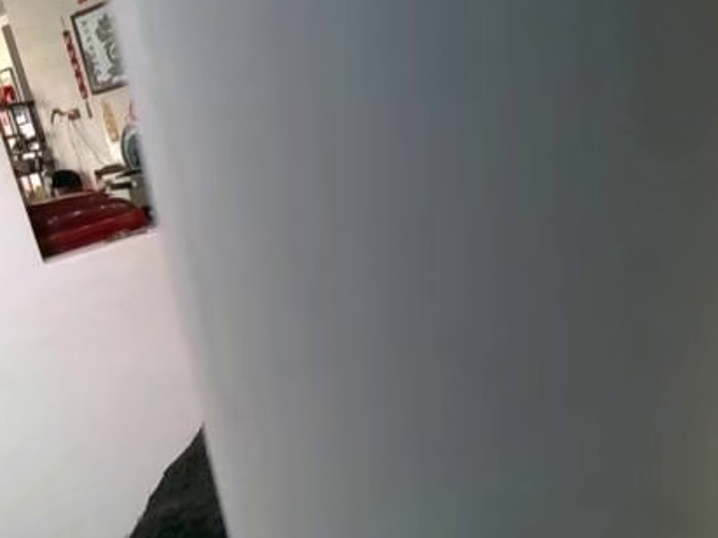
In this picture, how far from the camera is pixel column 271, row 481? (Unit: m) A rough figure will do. Roughly 0.06 m.
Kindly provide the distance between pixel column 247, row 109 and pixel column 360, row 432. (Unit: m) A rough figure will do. Roughly 0.03 m.
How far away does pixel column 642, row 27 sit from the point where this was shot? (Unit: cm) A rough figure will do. Roughly 4 cm.
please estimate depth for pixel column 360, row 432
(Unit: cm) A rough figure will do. Roughly 6 cm.
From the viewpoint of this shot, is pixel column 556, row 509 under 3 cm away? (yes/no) No.
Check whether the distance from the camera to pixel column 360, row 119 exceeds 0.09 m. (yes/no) No.
